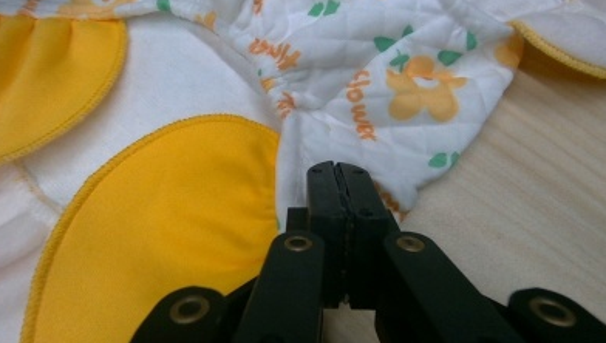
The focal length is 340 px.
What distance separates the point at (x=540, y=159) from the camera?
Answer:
4.8 inches
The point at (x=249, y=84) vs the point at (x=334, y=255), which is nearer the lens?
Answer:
The point at (x=334, y=255)
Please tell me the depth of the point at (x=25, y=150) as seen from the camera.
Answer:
4.5 inches
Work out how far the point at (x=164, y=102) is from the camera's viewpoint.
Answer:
5.1 inches
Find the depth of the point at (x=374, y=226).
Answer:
2.9 inches
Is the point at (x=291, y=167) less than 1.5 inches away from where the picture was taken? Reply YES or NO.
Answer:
NO
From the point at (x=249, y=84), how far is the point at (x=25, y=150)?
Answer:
3.2 inches
